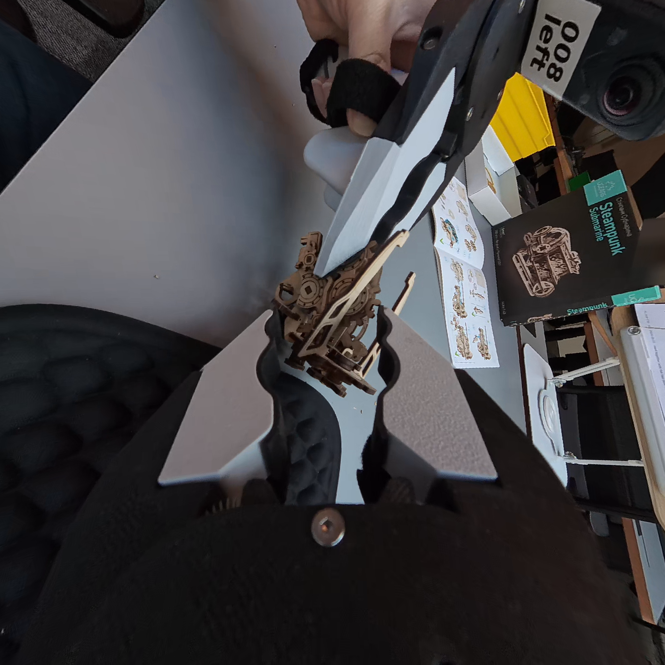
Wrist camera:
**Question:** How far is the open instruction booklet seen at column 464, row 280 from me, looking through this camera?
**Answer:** I'd estimate 38.1 centimetres.

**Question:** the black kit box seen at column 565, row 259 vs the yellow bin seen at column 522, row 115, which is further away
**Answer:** It would be the yellow bin.

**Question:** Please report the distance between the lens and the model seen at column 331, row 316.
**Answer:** It's about 13.2 centimetres away.

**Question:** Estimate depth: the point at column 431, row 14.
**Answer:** Roughly 10.8 centimetres from the viewpoint.

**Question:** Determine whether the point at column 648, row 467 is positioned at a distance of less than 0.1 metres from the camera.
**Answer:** No

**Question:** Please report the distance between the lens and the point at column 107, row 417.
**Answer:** Estimated at 10.5 centimetres.

